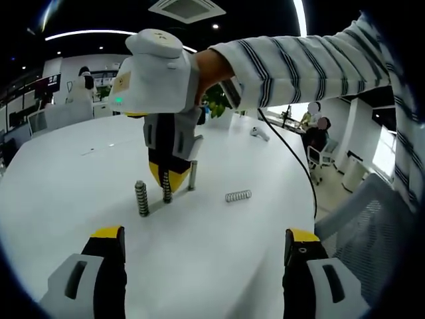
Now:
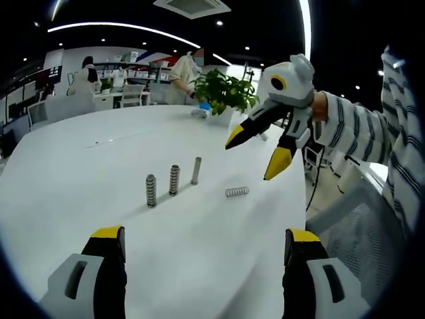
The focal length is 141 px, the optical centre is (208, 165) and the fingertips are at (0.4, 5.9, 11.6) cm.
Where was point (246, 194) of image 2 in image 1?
[248, 198]
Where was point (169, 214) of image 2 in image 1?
[165, 221]
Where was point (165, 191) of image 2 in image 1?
[158, 198]
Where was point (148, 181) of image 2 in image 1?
[137, 187]
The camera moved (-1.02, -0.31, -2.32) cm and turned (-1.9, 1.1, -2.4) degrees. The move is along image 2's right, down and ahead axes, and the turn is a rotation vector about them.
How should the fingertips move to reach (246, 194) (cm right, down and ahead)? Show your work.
Same point in image 1: (248, 198)
Lens distortion: small
With the camera's turn undone = (248, 198) rotated by (1.9, -1.1, 2.4) degrees = (244, 195)
Parallax in x = 244 - 246 = -2 px, too small to triangulate
Estimated depth: about 29.4 cm
Right of the camera: about 8.2 cm
Down from the camera: about 6.3 cm
Offset = (right, down, depth) - fingertips = (8.2, 6.3, 29.4) - (0.4, 5.9, 11.6) = (7.8, 0.4, 17.8) cm
If I closed now, would that point be between the fingertips? no
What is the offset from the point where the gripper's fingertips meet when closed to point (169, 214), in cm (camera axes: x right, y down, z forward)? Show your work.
Same point in image 1: (165, 221)
Lens distortion: too large to triangulate
Estimated depth: about 20.8 cm
Right of the camera: about -6.2 cm
Down from the camera: about 7.7 cm
Offset = (right, down, depth) - fingertips = (-6.2, 7.7, 20.8) - (0.4, 5.9, 11.6) = (-6.6, 1.8, 9.2) cm
If I closed now, would that point be between the fingertips? no
